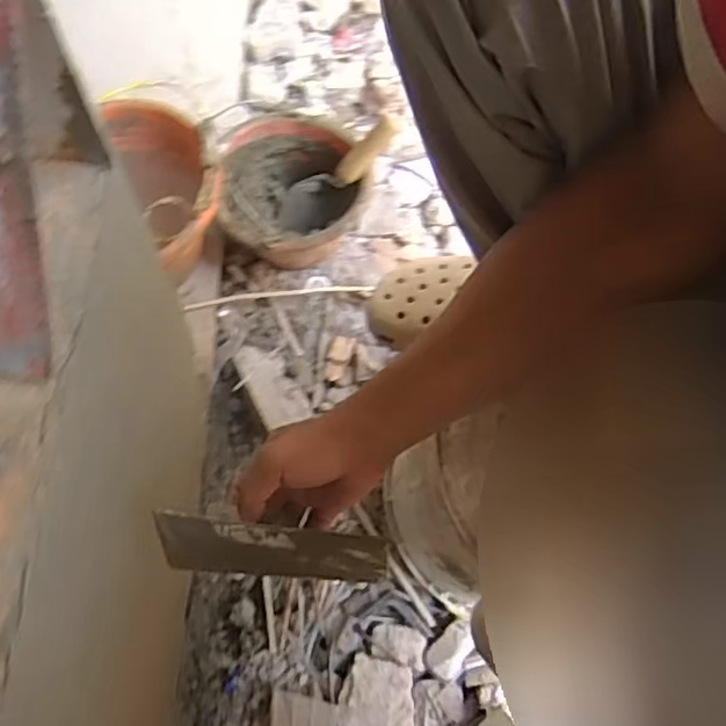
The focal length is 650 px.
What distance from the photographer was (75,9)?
47.59 inches

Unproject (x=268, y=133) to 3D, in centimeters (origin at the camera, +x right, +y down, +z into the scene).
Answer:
(-15.7, -38.0, 102.8)

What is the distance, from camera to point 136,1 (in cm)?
126.8

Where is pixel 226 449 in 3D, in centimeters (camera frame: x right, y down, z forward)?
(-21.6, 12.9, 101.7)

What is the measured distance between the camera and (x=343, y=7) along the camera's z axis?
1.299 m

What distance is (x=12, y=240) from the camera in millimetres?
314

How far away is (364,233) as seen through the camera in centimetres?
111.8

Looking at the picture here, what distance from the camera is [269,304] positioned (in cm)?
105.9

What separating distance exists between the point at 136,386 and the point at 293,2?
3.044 ft

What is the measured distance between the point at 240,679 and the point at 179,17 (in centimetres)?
127.0

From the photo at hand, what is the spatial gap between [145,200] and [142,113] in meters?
0.178

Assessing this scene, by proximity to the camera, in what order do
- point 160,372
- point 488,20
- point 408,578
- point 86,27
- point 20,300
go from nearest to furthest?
1. point 488,20
2. point 20,300
3. point 160,372
4. point 408,578
5. point 86,27

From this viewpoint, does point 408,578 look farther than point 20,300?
Yes

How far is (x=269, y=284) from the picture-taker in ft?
3.516

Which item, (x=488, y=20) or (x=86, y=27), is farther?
(x=86, y=27)

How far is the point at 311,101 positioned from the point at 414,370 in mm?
937

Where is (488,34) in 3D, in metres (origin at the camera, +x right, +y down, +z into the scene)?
(0.060, -0.159, 0.309)

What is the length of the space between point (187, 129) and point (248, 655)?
74.8 centimetres

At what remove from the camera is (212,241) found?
1.043 m

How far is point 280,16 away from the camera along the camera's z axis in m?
1.250

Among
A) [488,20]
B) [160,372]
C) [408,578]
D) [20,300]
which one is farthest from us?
[408,578]

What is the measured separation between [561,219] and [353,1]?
113.6 centimetres

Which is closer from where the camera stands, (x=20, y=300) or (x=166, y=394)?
(x=20, y=300)
